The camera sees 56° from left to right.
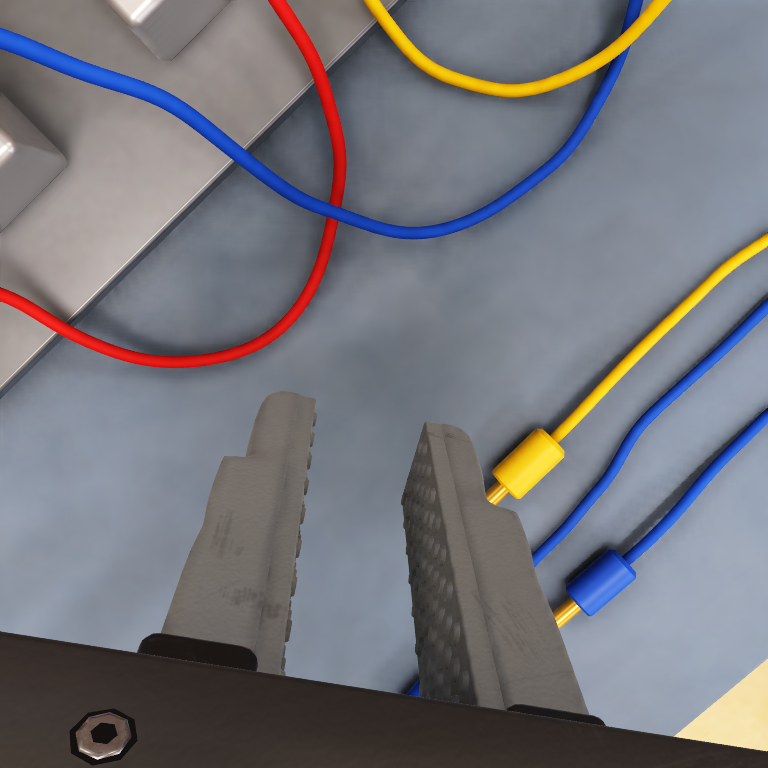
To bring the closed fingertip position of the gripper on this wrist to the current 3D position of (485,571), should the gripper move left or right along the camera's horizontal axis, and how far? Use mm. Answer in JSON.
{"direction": "right", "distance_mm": 20}

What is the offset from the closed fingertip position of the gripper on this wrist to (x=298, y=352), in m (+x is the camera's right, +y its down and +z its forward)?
(-0.025, -0.025, 0.098)

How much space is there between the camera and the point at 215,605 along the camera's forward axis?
0.086m

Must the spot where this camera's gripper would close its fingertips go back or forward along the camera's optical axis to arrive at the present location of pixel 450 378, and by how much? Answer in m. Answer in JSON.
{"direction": "forward", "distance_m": 0.104}

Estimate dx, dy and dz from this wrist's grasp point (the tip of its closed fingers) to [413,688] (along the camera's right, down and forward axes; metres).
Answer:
(0.016, 0.102, 0.121)

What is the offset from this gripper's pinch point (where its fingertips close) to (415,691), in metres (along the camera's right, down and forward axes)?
(0.017, 0.102, 0.118)

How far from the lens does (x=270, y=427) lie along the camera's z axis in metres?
0.130

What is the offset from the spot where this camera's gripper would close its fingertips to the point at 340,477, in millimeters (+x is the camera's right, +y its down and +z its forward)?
(-11, 20, 109)

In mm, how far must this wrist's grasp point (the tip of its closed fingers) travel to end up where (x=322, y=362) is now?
103

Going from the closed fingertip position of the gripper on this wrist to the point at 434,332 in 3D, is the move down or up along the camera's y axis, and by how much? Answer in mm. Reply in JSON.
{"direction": "up", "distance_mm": 32}

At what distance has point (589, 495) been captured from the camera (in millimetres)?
265

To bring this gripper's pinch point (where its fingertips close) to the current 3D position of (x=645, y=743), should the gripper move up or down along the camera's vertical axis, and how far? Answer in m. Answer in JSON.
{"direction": "down", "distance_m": 0.019}

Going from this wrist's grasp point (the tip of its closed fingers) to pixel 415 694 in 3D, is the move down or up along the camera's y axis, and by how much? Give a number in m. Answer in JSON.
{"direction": "down", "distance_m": 0.103}

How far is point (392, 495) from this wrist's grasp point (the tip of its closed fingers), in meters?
0.115

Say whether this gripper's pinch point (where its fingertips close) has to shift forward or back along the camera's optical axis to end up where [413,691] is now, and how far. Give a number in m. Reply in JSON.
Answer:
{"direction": "forward", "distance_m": 0.119}

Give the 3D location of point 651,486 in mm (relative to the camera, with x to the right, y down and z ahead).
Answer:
(101, 39, 271)

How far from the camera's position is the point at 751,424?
0.872 feet
